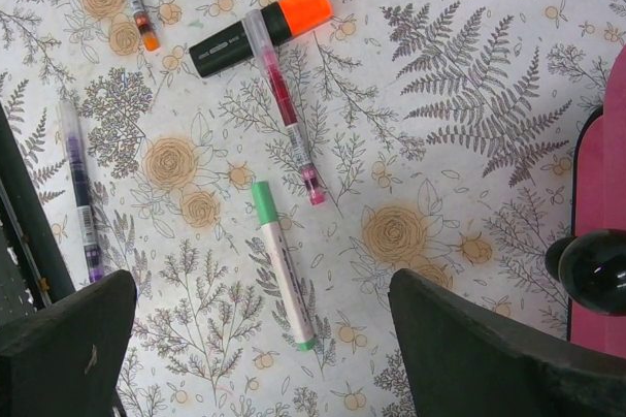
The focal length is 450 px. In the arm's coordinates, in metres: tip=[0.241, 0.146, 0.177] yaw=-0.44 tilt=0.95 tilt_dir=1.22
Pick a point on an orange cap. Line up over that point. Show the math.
Orange cap: pixel (306, 8)
Going straight down, the gripper lands at: (295, 266)
Offset right in the image ~ 0.011 m
Offset up in the image ~ 0.182 m
Image right, in the arm's axes = (cos(yaw), sin(yaw)) = (cos(-0.44), sin(-0.44)) = (0.905, -0.426)
Image up, in the arm's axes = (-sin(yaw), cos(yaw)) = (0.426, 0.905)
Move = offset right * image right + offset up * image up = 0.011 * (0.905, -0.426) + 0.182 * (0.426, 0.905) = (0.087, 0.160) m
Goal = tip + move = (0.241, 0.146) + (0.087, 0.160) = (0.328, 0.306) m
Length of the move = sqrt(0.087**2 + 0.160**2) = 0.182 m
Lined up before the move (within 0.02 m)? 0.182 >= 0.02, so no
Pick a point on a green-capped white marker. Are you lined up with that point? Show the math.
Green-capped white marker: pixel (264, 203)
Going straight down, the gripper lands at: (295, 266)
Offset right in the image ~ -0.021 m
Offset up in the image ~ 0.045 m
Image right, in the arm's axes = (cos(yaw), sin(yaw)) = (cos(-0.44), sin(-0.44)) = (0.905, -0.426)
Image up, in the arm's axes = (-sin(yaw), cos(yaw)) = (0.426, 0.905)
Move = offset right * image right + offset up * image up = -0.021 * (0.905, -0.426) + 0.045 * (0.426, 0.905) = (0.000, 0.050) m
Goal = tip + move = (0.241, 0.146) + (0.000, 0.050) = (0.241, 0.196) m
Length of the move = sqrt(0.000**2 + 0.050**2) = 0.050 m
Lined up (within 0.02 m)? 0.050 >= 0.02, so no
